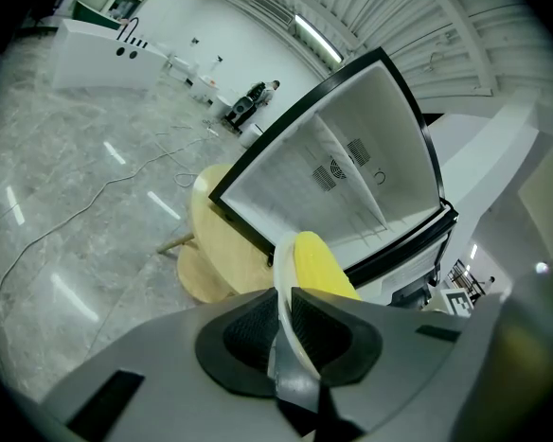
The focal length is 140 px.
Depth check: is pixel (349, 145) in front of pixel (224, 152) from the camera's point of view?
Yep.

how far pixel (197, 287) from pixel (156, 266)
~364 millimeters

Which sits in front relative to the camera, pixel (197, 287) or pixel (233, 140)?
I'd say pixel (197, 287).

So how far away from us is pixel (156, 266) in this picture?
Roughly 689 millimeters.

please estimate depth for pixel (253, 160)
256 millimeters or so.

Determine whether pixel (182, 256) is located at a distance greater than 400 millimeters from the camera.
Yep.

